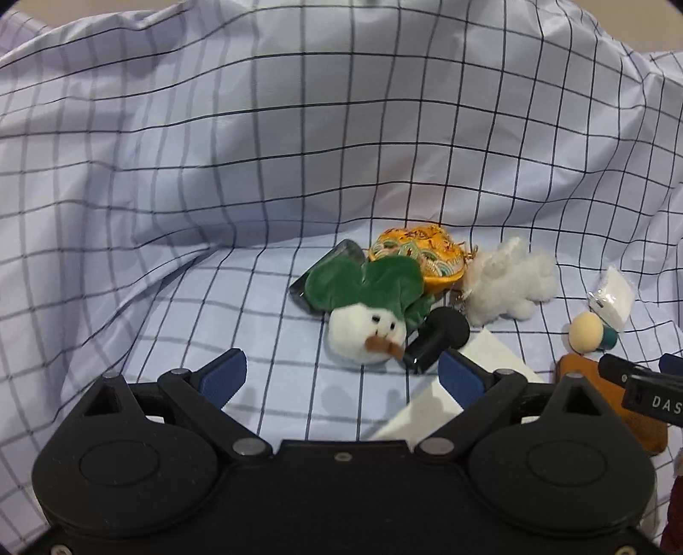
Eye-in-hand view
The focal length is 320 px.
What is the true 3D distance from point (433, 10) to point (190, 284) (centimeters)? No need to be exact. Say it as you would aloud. Thirty-one centimetres.
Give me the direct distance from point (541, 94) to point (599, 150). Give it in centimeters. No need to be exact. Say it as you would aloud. Eight centimetres.
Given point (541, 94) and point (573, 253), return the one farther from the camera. Point (573, 253).
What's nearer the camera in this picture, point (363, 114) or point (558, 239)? Point (363, 114).
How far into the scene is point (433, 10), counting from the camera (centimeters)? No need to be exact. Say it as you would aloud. Seventeen centimetres.
